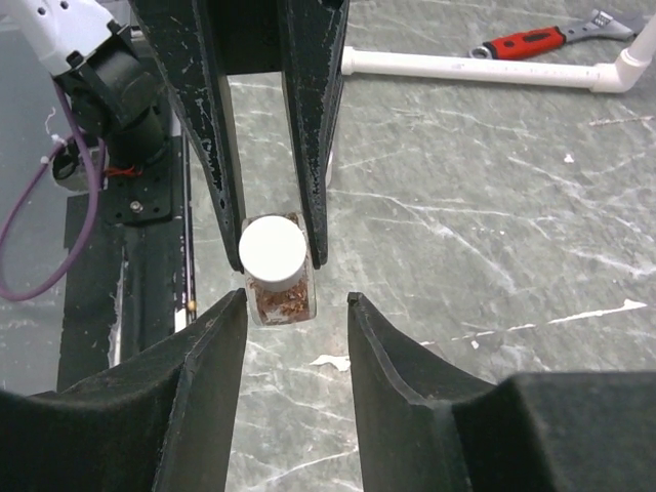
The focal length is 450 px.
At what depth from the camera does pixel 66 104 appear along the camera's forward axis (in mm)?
403

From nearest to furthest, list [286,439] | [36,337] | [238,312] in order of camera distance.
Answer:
1. [238,312]
2. [286,439]
3. [36,337]

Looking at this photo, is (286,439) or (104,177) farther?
(104,177)

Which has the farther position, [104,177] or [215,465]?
[104,177]

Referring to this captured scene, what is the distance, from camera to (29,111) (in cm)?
53.9

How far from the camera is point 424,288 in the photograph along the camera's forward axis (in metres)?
0.444

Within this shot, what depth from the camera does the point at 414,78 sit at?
57.7cm

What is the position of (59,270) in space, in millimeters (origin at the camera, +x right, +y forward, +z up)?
(-259, 418, -23)

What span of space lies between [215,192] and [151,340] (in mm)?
328

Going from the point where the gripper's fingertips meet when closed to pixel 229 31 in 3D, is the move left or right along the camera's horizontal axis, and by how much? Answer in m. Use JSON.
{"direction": "left", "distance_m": 0.019}

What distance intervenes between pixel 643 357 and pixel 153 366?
47.0 centimetres

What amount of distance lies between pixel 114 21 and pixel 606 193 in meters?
0.527

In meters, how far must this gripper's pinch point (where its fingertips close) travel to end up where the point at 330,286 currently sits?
0.294

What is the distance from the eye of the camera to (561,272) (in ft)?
1.492

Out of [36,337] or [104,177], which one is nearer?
[36,337]

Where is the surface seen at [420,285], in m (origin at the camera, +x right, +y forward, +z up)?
(0.091, 0.445, -0.039)

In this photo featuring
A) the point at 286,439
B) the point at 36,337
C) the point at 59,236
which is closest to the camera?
the point at 286,439

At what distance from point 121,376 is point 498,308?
1.350ft

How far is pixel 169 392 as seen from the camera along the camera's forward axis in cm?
7.2

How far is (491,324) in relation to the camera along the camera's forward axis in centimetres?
42.8

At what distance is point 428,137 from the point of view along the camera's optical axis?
1.745ft

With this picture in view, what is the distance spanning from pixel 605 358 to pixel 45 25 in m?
0.559

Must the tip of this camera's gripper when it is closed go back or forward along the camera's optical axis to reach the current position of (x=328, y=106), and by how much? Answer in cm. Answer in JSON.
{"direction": "back", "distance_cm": 2.4}

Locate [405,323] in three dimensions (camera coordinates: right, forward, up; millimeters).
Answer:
(73, 427, -74)

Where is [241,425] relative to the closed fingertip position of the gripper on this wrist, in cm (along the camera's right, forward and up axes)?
(-6.4, 23.2, -13.7)

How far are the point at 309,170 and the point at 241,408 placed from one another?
31.3 cm

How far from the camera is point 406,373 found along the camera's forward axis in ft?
0.261
